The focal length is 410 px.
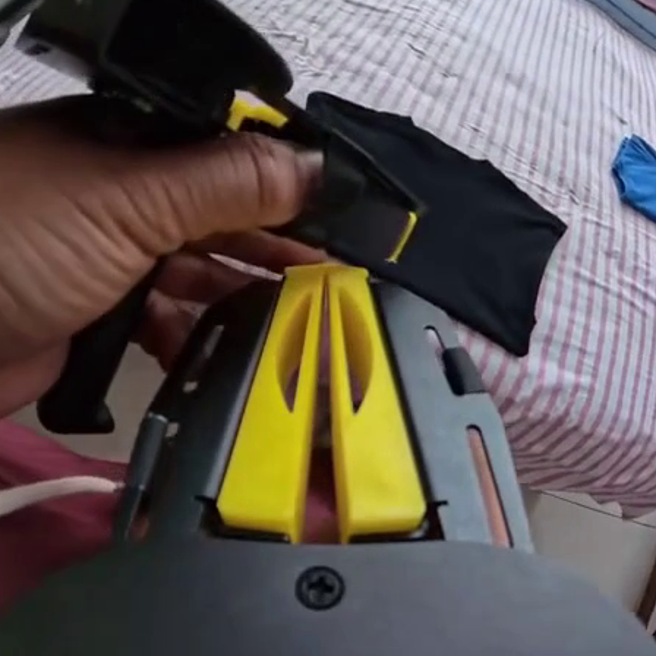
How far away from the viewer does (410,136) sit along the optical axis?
71.8cm

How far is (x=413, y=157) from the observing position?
0.705 meters

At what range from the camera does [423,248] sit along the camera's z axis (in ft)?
2.091

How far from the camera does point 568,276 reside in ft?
2.281

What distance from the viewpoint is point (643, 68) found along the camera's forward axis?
39.01 inches

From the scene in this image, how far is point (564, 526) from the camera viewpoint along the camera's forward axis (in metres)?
1.182

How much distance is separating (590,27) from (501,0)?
37.7cm

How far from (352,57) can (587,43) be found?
881 millimetres

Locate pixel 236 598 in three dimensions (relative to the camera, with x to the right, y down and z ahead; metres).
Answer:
(-0.012, 0.036, 0.048)

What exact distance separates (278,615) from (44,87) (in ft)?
3.269

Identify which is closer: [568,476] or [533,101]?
[568,476]

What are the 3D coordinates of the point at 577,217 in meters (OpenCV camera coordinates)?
(0.523, -0.215, 0.743)

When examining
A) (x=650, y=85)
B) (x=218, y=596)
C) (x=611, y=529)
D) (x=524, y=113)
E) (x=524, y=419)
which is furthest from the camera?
(x=611, y=529)

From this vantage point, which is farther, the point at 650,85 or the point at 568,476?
the point at 650,85

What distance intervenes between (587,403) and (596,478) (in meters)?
0.184

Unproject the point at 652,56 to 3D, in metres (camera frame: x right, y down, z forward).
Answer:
(1.255, -0.975, 1.039)

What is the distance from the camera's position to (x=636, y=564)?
1172 millimetres

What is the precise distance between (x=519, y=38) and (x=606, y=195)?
545mm

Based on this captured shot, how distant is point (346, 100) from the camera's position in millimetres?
729

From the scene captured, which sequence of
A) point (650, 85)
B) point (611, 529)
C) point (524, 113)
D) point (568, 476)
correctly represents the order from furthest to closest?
point (611, 529) → point (650, 85) → point (524, 113) → point (568, 476)

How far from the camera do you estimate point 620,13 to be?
3.429ft

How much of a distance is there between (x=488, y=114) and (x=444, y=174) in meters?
0.256
